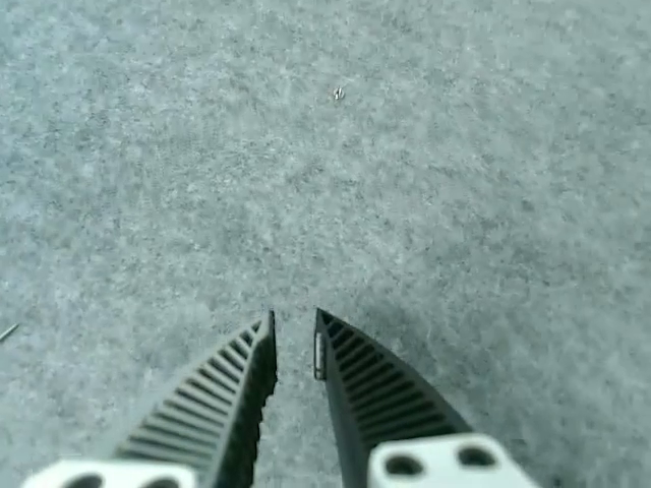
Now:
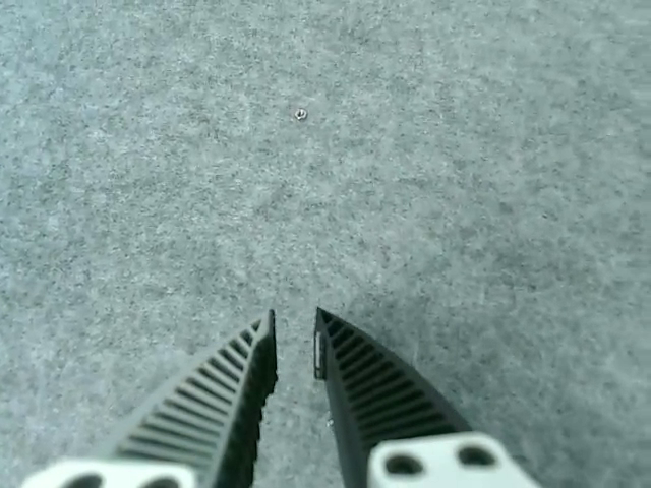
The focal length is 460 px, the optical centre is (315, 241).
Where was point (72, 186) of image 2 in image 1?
[109, 136]
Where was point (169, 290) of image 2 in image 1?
[196, 246]
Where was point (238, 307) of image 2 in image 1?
[261, 270]
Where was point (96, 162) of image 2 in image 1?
[134, 115]
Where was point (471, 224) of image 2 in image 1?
[493, 217]
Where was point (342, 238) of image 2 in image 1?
[368, 216]
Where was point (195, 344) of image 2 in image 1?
[217, 300]
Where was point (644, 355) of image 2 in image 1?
[645, 357]
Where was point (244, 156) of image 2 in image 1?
[280, 127]
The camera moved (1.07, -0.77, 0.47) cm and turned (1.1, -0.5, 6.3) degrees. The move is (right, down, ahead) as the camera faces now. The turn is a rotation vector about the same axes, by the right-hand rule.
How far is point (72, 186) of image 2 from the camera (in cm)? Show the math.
Match in image 1: (109, 136)
Lens distortion: small
With the camera's turn undone = (109, 136) rotated by (-1.1, 0.5, -6.3) degrees = (105, 168)
Disparity in x = 105 - 72 = 33 px
Pixels from centre = 105 - 315 = -210 px
Depth = (focal length × move right - pixels from centre × move ahead) / disparity = (460 × 1.07 - (-210) × 0.47) / 33 = (492.2 - (-98.7)) / 33 = 590.9 / 33 = 17.9 cm
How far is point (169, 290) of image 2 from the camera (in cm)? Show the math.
Match in image 1: (196, 246)
Lens distortion: small
With the camera's turn undone = (196, 246) rotated by (-1.1, 0.5, -6.3) degrees = (202, 268)
Disparity in x = 202 - 169 = 33 px
Pixels from centre = 202 - 315 = -113 px
Depth = (focal length × move right - pixels from centre × move ahead) / disparity = (460 × 1.07 - (-113) × 0.47) / 33 = (492.2 - (-53.11)) / 33 = 545.31 / 33 = 16.5 cm
